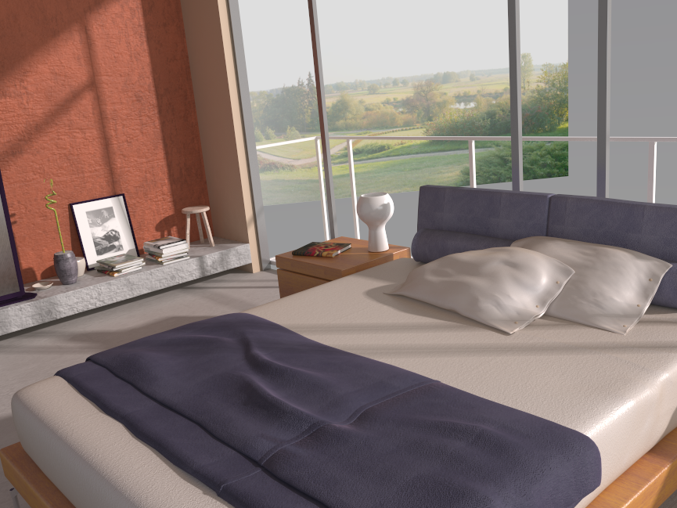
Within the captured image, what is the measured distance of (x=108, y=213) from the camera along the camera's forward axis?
574 cm

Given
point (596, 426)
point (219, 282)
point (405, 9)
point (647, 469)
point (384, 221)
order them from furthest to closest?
point (405, 9) → point (219, 282) → point (384, 221) → point (647, 469) → point (596, 426)

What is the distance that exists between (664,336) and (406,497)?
1380 mm

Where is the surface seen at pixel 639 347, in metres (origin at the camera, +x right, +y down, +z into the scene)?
(1.08, 0.34, 2.48)

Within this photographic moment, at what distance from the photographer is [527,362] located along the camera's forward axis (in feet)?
8.04

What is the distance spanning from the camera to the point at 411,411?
2.12m

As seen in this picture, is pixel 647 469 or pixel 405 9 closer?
pixel 647 469

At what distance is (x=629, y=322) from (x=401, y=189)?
20.6 metres

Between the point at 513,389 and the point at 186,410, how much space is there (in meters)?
1.07

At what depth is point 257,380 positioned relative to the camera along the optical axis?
7.82ft

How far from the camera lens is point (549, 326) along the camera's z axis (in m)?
2.75

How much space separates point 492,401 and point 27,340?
3.86 meters

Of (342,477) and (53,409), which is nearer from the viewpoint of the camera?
(342,477)

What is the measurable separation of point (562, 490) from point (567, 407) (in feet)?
1.16

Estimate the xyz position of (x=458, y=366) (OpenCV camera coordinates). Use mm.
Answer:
(427, 402, 2466)

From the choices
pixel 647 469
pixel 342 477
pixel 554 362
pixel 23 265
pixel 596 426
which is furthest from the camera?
pixel 23 265

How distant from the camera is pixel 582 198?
3216 millimetres

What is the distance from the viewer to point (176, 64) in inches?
237

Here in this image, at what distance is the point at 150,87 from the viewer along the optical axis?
5.89 meters

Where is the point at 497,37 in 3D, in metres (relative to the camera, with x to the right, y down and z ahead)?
(5.00, -6.80, 22.03)

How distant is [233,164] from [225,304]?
1318 millimetres

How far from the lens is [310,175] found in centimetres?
2290

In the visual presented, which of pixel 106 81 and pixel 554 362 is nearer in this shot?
pixel 554 362
